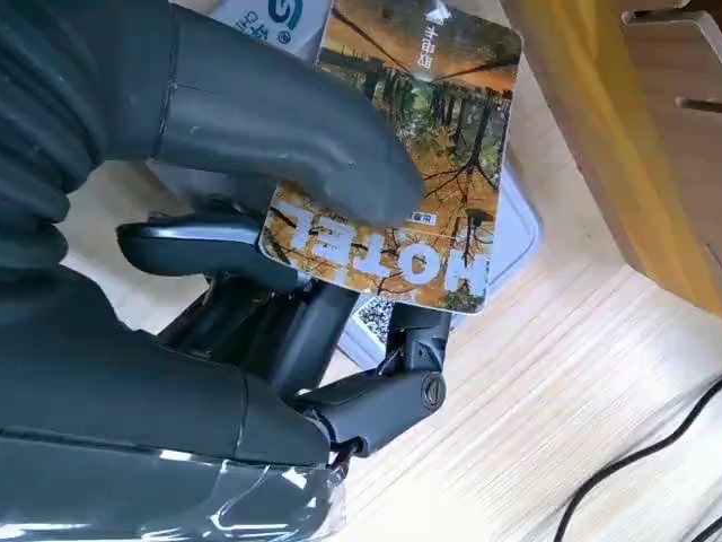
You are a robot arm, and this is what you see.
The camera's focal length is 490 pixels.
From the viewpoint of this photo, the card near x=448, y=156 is 13 centimetres away.
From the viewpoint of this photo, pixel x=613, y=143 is 17 centimetres away.
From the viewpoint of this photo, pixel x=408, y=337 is 14 centimetres away.
